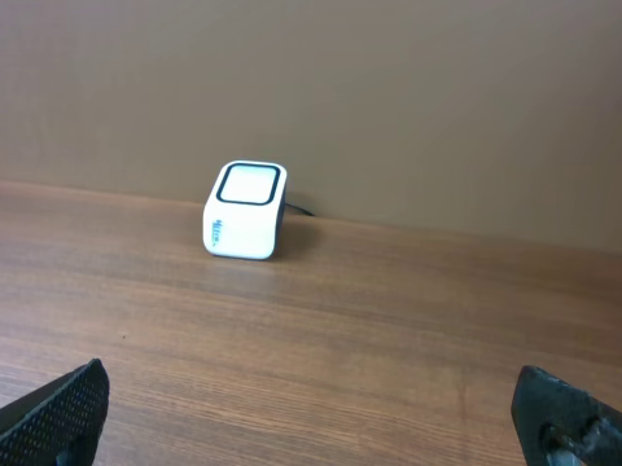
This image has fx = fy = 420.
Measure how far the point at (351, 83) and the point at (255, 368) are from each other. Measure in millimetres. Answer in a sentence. The straight-line distance between the point at (351, 83) and the point at (255, 368) is 390 mm.
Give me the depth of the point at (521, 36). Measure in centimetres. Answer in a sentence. The depth of the point at (521, 36) is 50.3 cm.
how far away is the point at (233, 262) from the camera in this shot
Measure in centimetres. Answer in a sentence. The point at (233, 262) is at a depth of 51.1 cm.
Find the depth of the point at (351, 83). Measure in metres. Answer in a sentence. Looking through the camera, the point at (351, 83) is about 0.561 m away.
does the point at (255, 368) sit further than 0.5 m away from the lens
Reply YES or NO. NO
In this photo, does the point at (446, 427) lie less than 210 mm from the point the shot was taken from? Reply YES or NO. NO
